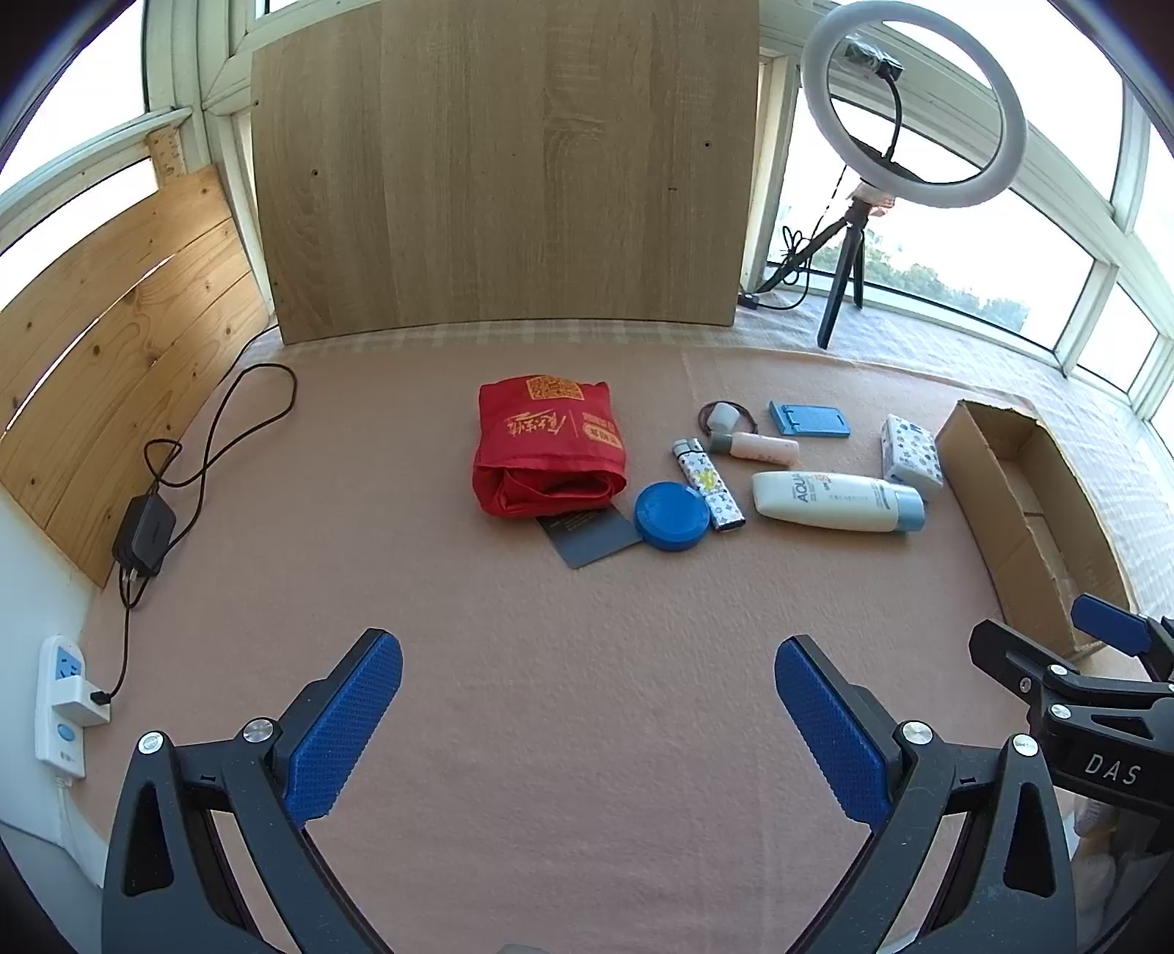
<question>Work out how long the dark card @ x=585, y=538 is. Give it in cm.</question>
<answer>It measures roughly 5.0 cm.</answer>
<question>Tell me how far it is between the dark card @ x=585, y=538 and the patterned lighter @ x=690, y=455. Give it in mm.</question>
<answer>~103 mm</answer>
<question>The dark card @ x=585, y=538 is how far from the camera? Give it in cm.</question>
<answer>About 28.9 cm from the camera.</answer>
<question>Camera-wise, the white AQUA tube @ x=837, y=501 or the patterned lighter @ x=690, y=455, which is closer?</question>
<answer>The closer one is the white AQUA tube.</answer>
